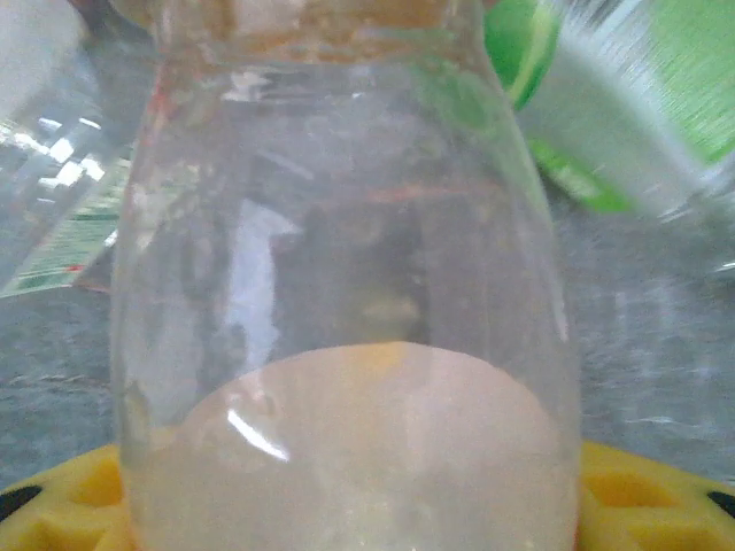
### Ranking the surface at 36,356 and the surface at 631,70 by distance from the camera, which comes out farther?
the surface at 36,356

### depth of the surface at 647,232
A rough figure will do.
~14cm

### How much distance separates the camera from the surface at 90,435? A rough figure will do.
~19cm

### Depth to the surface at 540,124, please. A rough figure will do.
~10cm

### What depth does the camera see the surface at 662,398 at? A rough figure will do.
~15cm

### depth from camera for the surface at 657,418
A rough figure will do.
~15cm

